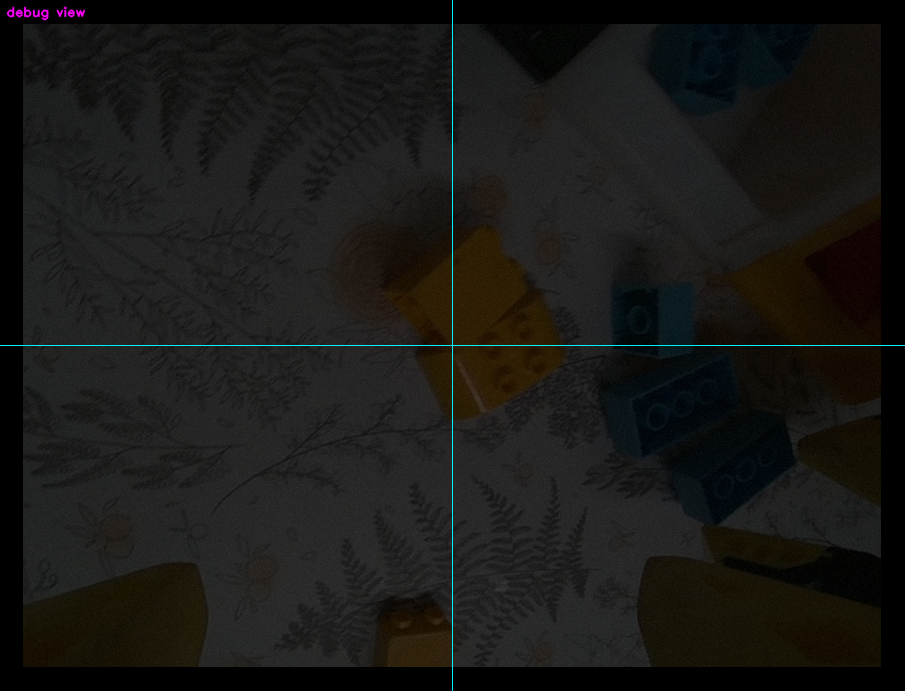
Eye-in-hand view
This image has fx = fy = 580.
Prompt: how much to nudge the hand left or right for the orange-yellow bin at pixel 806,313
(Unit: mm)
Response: The lateral shift required before the jaws line up with the orange-yellow bin at pixel 806,313 is 184 mm right.

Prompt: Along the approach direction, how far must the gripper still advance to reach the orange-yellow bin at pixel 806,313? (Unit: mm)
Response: Ignoring sideways offset, the orange-yellow bin at pixel 806,313 is ahead of the fingertips along the approach axis by 187 mm.

